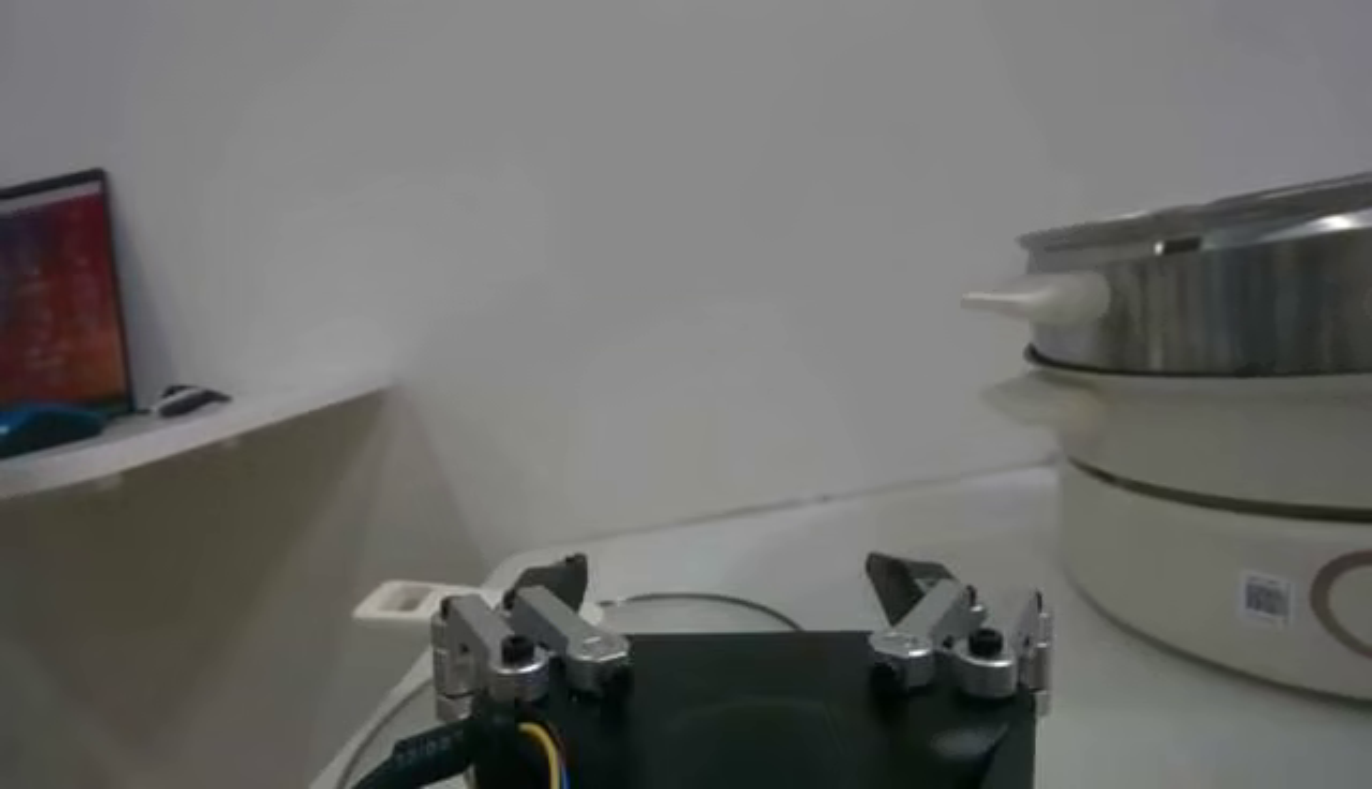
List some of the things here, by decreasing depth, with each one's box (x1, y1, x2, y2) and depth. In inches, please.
1. blue computer mouse: [0, 405, 107, 459]; 18.1 in
2. white electric steamer pot: [965, 176, 1372, 699]; 11.7 in

